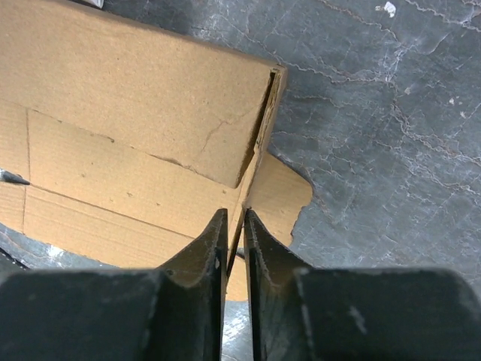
The side of the gripper that the plain brown cardboard paper box at pixel (136, 125) is on is the left.
